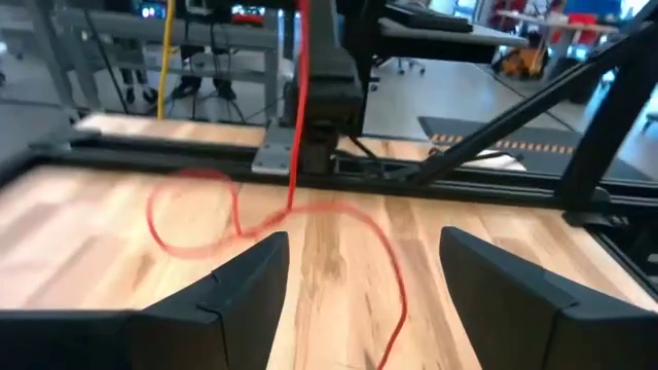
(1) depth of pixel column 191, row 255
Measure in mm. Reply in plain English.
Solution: The distance between the lens and pixel column 191, row 255 is 330 millimeters.
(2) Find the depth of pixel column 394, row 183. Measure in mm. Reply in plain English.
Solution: The camera is separated from pixel column 394, row 183 by 447 millimeters.
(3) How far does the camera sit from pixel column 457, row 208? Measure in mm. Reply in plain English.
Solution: Looking through the camera, pixel column 457, row 208 is about 444 millimeters away.
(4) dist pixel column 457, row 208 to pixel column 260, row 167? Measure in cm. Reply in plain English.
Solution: The straight-line distance between pixel column 457, row 208 and pixel column 260, row 167 is 26.7 centimeters.
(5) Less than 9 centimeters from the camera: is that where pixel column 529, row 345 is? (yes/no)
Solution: Yes
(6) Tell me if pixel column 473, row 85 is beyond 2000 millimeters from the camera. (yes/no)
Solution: Yes
